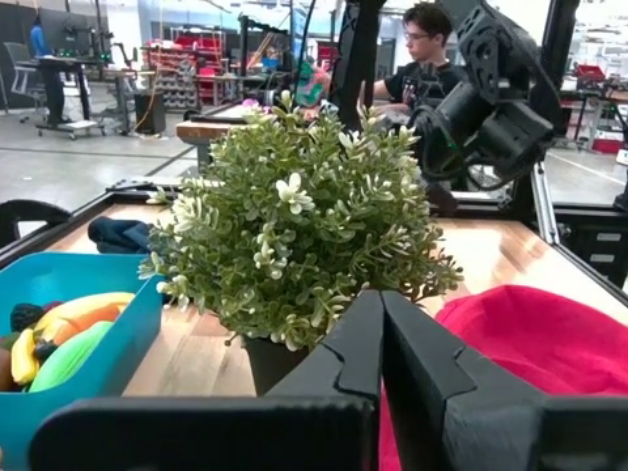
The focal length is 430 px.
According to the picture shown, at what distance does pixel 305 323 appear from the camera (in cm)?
21.1

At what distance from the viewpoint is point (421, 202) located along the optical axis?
23.1 cm

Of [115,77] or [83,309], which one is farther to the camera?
[115,77]

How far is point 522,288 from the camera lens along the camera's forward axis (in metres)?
0.41

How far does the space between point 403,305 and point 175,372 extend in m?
0.32

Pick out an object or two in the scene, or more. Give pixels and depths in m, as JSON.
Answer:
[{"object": "yellow banana", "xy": [72, 318], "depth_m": 0.369}]

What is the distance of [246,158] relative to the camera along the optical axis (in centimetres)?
23.4

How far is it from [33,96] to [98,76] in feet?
3.01

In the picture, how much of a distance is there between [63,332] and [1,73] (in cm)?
569.5

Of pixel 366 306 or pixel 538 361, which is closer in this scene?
pixel 366 306

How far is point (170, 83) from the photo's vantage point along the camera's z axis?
15.685ft

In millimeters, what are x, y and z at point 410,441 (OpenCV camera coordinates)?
(18, 38, 76)

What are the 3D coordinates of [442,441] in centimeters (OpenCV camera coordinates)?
(1.9, 3.0, 6.0)

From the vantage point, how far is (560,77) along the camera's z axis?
0.65 m

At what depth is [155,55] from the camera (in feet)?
15.17

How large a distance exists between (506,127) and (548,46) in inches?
10.66

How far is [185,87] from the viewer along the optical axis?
477.9cm

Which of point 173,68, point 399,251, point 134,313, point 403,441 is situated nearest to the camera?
point 403,441
